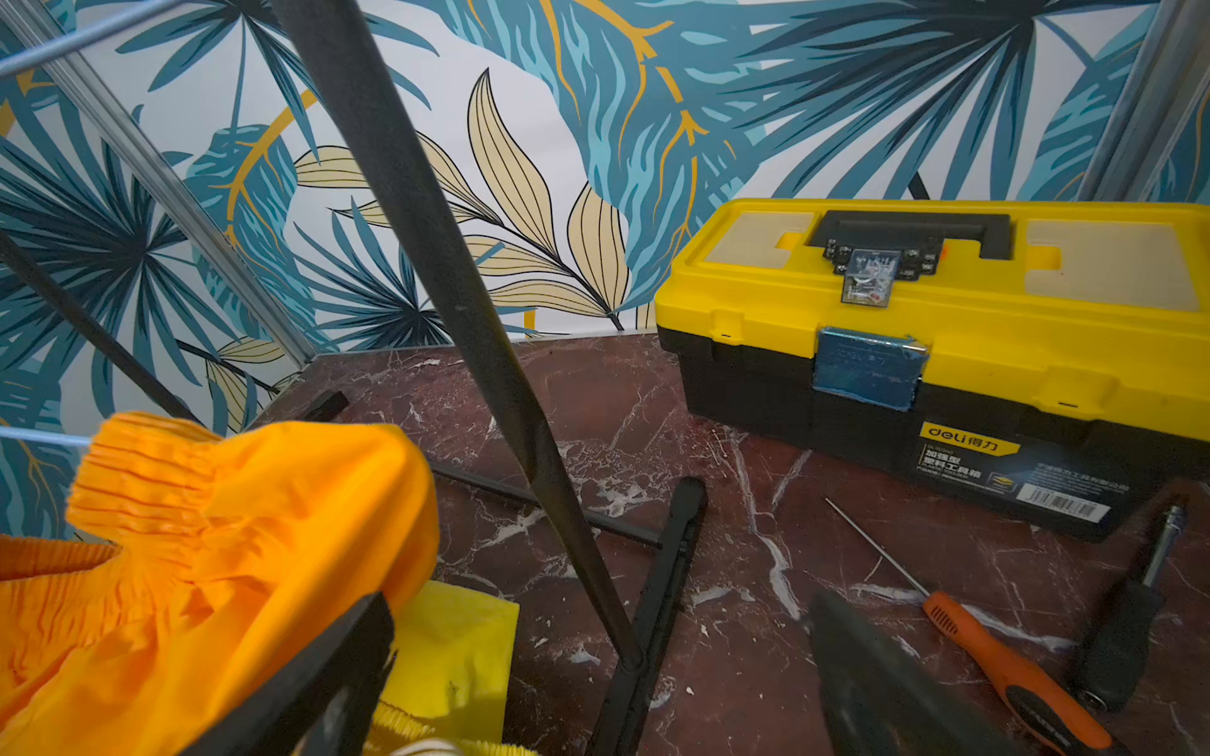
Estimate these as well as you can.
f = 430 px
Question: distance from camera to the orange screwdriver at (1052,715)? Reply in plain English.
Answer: The orange screwdriver at (1052,715) is at a depth of 23.8 cm.

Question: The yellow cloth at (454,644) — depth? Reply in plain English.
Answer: The camera depth at the yellow cloth at (454,644) is 26.0 cm.

